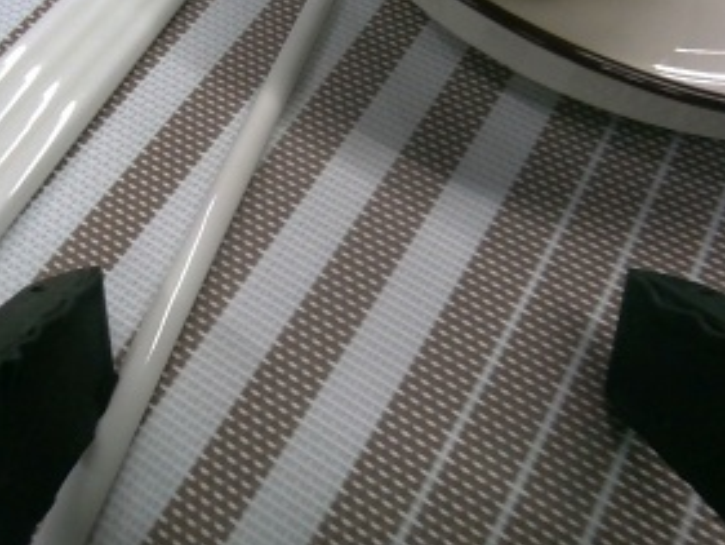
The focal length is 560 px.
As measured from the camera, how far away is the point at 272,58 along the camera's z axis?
122 mm

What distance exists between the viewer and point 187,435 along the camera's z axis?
0.307 feet

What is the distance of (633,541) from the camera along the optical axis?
0.312 feet

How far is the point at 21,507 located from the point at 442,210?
0.084 m

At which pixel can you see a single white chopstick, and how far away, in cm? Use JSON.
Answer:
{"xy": [189, 262], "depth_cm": 10.3}

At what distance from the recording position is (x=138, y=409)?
3.70 inches

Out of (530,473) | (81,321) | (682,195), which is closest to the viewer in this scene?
(81,321)

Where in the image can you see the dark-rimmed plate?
[643, 68]

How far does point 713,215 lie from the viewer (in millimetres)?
117

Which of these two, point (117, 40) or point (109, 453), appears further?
point (117, 40)

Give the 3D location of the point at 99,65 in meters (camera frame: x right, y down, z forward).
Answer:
(-0.056, -0.044, 0.113)

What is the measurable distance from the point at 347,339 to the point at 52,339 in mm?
50

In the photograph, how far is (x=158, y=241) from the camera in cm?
10.5

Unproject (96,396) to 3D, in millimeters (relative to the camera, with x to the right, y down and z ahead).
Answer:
(-41, 19, 83)

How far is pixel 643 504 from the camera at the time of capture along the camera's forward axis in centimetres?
9.7

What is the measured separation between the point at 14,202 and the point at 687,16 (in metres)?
0.147

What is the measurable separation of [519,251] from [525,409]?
0.029 metres

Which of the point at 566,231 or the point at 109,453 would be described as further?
the point at 566,231

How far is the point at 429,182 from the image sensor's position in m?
0.114
